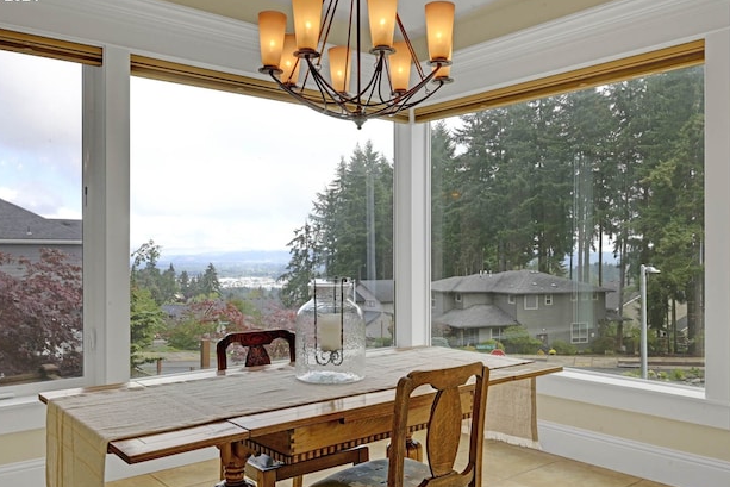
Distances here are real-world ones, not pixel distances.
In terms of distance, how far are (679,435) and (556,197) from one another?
1.45m

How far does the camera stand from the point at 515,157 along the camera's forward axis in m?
3.95

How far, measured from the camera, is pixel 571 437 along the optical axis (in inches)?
137

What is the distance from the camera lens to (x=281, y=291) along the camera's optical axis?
12.9 ft

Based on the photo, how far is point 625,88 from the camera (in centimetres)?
338

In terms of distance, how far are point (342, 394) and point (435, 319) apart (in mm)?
2379

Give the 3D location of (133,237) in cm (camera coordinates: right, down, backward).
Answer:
(-126, -3, -339)

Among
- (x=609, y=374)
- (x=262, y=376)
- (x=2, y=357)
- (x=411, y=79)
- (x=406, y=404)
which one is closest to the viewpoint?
(x=406, y=404)

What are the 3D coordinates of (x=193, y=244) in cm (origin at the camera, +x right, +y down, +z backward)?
(-99, 1, -359)

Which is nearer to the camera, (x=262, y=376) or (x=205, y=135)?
(x=262, y=376)

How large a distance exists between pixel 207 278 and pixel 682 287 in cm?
257

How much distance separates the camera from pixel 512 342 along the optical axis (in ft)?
13.0

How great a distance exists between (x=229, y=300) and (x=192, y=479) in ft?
3.30

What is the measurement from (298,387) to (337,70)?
4.20 ft

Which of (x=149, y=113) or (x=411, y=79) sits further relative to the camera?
(x=411, y=79)

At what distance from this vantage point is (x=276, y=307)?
3.89 m

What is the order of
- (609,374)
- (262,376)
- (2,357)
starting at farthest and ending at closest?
(609,374), (2,357), (262,376)

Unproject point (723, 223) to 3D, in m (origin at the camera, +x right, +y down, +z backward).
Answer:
(1.65, -0.09, -2.86)

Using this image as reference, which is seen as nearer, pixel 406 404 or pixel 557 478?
pixel 406 404

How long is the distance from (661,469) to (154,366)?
106 inches

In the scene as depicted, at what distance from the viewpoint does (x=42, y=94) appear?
305 cm

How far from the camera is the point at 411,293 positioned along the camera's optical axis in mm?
4396

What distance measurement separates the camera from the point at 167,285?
347cm
